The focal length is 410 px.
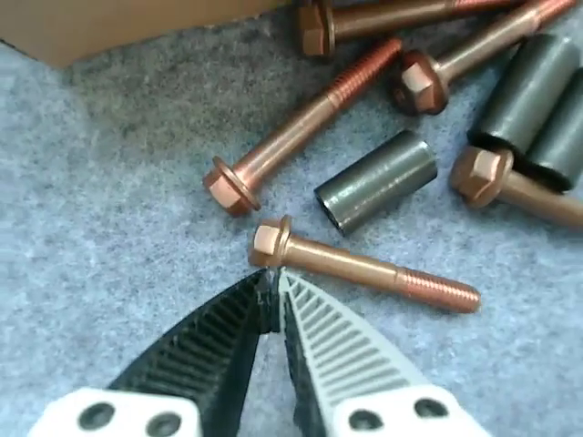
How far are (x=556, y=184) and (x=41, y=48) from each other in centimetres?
15.0

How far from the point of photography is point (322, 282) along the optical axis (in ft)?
0.433

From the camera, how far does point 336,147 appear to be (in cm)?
13.1

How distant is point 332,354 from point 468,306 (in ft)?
0.194

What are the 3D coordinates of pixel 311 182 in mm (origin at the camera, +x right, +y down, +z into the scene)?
(6, -11, 131)

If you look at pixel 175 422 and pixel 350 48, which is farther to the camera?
pixel 350 48

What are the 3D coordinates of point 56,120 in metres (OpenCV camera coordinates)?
(-0.074, -0.030, 0.129)

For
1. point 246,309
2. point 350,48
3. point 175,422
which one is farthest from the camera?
point 350,48

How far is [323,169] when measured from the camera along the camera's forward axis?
0.430 feet

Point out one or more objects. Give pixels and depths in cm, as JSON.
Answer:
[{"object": "loose sleeve", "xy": [378, 180], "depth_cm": 11.6}]

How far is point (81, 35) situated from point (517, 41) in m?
0.124

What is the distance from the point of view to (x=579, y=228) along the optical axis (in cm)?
12.6

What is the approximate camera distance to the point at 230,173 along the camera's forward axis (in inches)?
4.53

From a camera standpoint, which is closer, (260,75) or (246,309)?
(246,309)

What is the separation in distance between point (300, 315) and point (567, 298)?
0.304 feet

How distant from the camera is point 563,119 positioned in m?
0.118

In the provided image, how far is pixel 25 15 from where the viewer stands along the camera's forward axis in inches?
3.68

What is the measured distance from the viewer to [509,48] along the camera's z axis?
12.4 cm
